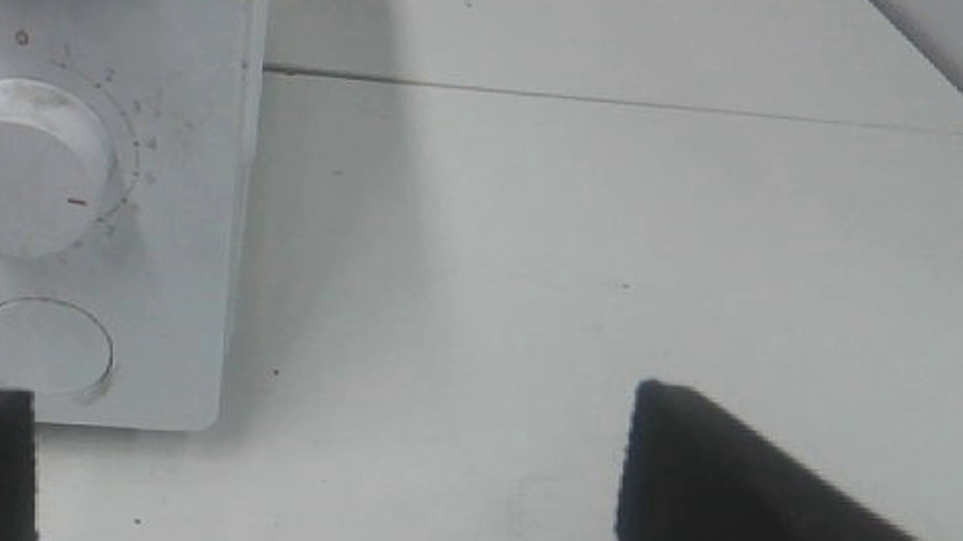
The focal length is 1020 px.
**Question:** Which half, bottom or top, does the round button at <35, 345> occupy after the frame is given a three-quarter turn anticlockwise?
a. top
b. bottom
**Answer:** a

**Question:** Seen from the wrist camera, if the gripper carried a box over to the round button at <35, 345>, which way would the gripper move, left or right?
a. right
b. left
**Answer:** b

